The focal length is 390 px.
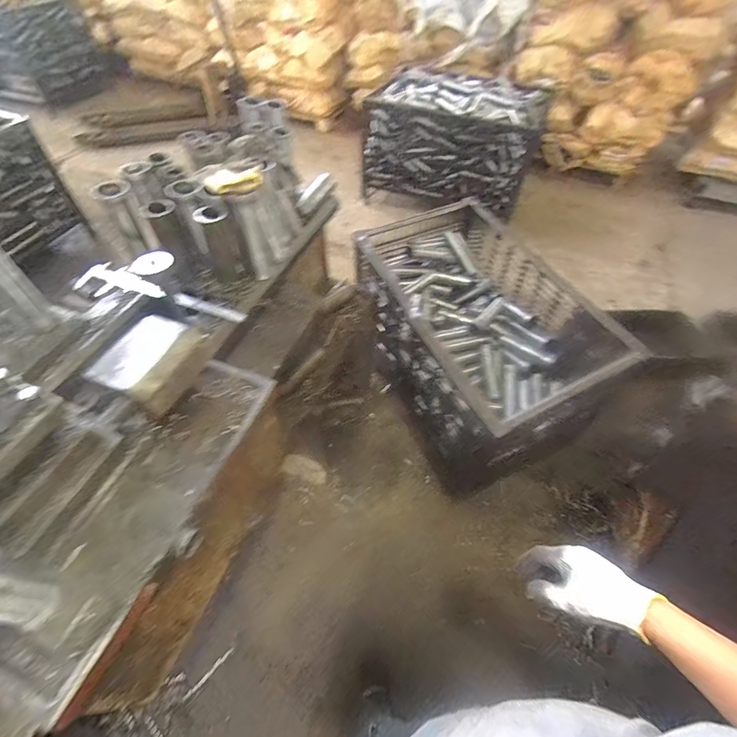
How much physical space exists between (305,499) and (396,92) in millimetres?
2109

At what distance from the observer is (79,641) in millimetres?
443

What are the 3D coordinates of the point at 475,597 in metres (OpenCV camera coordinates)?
(0.335, 0.715, 1.211)

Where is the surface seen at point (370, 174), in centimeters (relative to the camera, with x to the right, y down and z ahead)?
(1.2, -118.0, 236.4)

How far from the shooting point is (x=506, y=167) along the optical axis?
2006mm

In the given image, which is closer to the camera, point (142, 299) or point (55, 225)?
point (142, 299)

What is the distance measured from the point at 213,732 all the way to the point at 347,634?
42.1 centimetres

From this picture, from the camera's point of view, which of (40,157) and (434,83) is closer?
(40,157)

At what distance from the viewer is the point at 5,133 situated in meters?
1.704

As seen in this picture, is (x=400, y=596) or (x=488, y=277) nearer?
(x=400, y=596)

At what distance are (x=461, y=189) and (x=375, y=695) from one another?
90.15 inches

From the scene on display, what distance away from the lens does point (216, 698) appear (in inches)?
43.08

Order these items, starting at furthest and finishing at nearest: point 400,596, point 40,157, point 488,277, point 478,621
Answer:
point 40,157, point 488,277, point 400,596, point 478,621

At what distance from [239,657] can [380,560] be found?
1.644 ft

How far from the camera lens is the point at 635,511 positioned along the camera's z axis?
1.271m

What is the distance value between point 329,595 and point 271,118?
1401mm

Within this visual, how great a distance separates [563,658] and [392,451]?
78.8 cm

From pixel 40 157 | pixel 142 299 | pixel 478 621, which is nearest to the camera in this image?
pixel 142 299

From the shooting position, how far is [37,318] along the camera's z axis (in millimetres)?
708

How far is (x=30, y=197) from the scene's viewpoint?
187.4cm

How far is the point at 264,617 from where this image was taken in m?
1.221

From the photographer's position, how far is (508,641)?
1131 mm

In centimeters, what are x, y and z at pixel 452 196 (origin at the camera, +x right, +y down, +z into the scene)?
(48.9, -100.4, 226.6)
